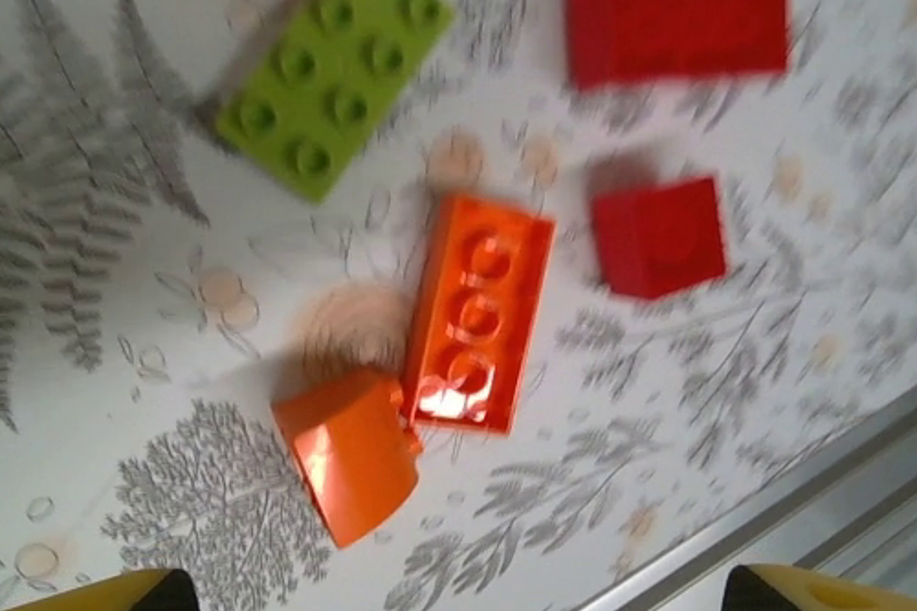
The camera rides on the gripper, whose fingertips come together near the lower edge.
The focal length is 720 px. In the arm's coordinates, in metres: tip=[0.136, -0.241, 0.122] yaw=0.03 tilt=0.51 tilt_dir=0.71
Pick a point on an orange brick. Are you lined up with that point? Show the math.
Orange brick: at (477, 340)
Going straight down, the gripper lands at: (320, 444)
Offset right in the image ≈ 0.049 m
Offset up in the image ≈ 0.020 m
Image right, in the arm's axes = (cos(yaw), sin(yaw)) = (cos(0.03), sin(0.03)) = (1.000, 0.030)
Image up, in the arm's axes = (-sin(yaw), cos(yaw)) = (-0.030, 1.000)
Move = offset right × image right + offset up × image up = 0.049 × (1.000, 0.030) + 0.020 × (-0.030, 1.000) = (0.048, 0.021) m
Target = tip + move = (0.136, -0.241) + (0.048, 0.021) = (0.184, -0.220) m
Length of the move = √(0.048² + 0.021²) = 0.052 m
Lined up (within 0.02 m)? 0.052 ≥ 0.02, so no
